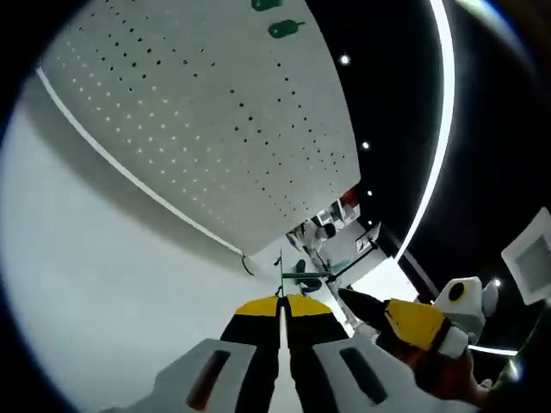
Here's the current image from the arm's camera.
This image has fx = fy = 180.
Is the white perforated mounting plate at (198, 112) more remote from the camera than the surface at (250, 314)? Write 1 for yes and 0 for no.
1

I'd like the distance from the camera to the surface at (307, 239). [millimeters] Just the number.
2416

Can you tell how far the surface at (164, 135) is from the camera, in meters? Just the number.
0.201

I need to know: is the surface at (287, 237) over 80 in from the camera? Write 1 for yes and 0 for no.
0

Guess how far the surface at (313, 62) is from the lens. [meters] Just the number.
0.206

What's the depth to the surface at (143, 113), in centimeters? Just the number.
16.5

